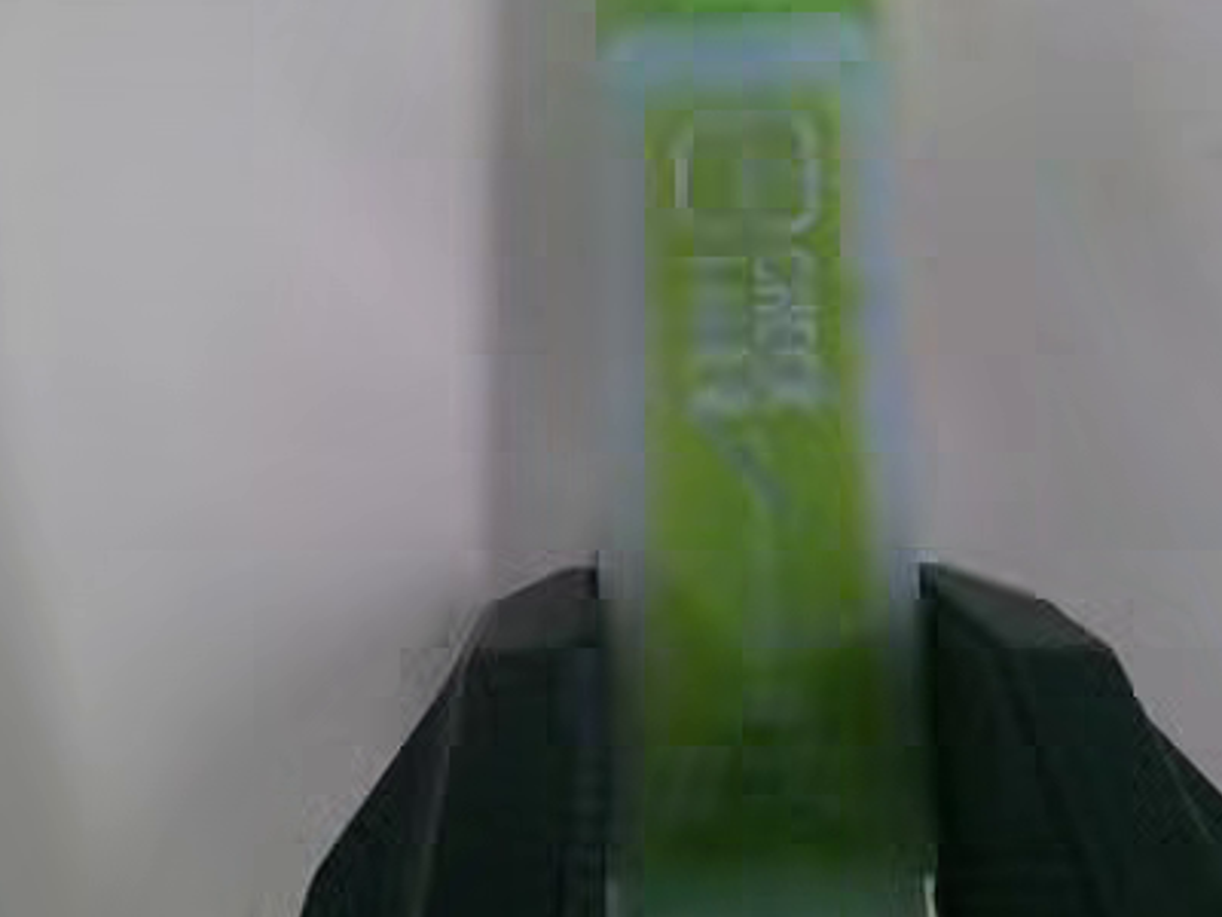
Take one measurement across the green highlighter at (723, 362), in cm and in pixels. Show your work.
True span ≈ 2.1 cm
Edge pixels: (613, 367), (900, 356)
Apparent span = sqrt((900 - 613)^2 + (367 - 356)^2) = 287 px
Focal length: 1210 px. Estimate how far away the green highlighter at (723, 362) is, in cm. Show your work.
Depth = focal length * true span / apparent span = 1210 * 2.1 / 287 = 8.9 cm
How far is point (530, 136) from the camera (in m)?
0.121
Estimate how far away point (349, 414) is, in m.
0.113
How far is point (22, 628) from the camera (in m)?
0.109
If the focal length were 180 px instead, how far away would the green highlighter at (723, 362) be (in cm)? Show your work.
Depth = focal length * true span / apparent span = 180 * 2.1 / 287 = 1.3 cm
